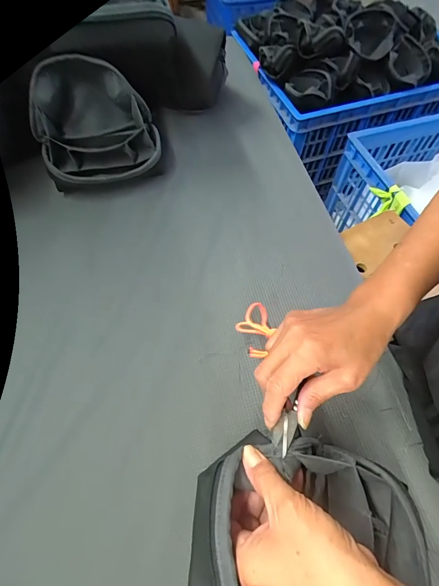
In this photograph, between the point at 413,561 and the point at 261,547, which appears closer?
the point at 261,547

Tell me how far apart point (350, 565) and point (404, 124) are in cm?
123.2

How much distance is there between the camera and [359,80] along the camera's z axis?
1.064 meters

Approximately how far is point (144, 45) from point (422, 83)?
1.095 metres

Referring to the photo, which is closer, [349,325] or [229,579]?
[229,579]

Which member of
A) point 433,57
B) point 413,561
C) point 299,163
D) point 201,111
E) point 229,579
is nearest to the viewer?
point 229,579

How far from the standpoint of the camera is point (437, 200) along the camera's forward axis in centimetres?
29.5

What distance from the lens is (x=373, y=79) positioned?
1.058 metres

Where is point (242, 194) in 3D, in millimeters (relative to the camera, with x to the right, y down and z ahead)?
(34, -149, 478)

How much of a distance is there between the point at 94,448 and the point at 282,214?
0.386 metres

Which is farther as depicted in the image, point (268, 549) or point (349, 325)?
point (349, 325)

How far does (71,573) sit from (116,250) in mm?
362

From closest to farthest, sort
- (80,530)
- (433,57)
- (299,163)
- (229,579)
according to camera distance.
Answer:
(229,579) → (80,530) → (299,163) → (433,57)

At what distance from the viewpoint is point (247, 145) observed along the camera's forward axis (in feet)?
1.729

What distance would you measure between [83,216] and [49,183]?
8.6 centimetres

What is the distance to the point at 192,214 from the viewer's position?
0.474 metres

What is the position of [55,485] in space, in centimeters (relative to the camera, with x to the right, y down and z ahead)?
(-16.5, 19.4, 31.8)

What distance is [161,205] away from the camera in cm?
48.3

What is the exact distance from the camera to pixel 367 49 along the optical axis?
3.374 feet

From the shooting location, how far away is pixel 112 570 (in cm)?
28.1

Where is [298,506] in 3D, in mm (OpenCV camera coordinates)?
(49, 133, 196)

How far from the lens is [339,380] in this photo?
0.239 metres

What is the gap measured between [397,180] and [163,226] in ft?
3.645
